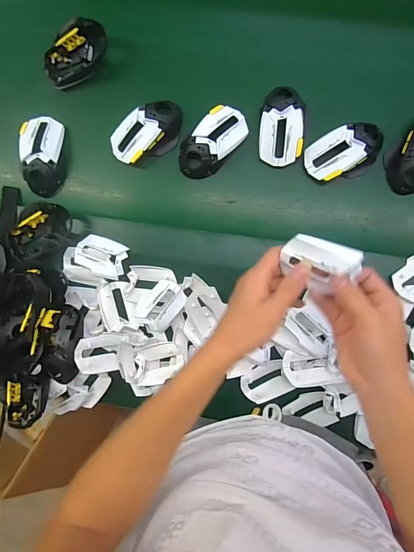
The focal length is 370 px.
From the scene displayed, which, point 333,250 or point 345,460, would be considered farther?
point 345,460

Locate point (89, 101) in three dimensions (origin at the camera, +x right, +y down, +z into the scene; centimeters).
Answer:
(-18.5, -27.5, 57.9)

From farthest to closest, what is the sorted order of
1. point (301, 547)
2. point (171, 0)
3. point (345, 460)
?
point (171, 0)
point (345, 460)
point (301, 547)

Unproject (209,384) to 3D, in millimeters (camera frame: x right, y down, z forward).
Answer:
(2, 107, 363)

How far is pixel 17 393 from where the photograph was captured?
58.0cm

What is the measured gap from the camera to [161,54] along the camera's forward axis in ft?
1.796

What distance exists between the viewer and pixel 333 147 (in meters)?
0.530

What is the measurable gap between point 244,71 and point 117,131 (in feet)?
0.712

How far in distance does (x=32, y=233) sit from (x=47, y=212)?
2.14 inches

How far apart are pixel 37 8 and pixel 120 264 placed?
2.869 feet

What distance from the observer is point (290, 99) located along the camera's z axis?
530 mm

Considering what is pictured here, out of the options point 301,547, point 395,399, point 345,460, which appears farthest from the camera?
point 345,460

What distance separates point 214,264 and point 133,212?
0.510ft

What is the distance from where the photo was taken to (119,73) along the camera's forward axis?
1.849 feet

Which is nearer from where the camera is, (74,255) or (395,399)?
(395,399)

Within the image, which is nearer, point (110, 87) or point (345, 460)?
point (345, 460)

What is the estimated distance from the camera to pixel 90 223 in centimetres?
59.8

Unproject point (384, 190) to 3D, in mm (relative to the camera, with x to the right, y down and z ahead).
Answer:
(272, -131, 563)

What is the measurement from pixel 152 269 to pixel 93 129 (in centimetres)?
24.1

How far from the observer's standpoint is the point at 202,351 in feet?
1.220

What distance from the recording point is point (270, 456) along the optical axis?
41.1 cm

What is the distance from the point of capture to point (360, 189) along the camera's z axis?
56.5 centimetres

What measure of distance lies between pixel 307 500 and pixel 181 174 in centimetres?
45.6
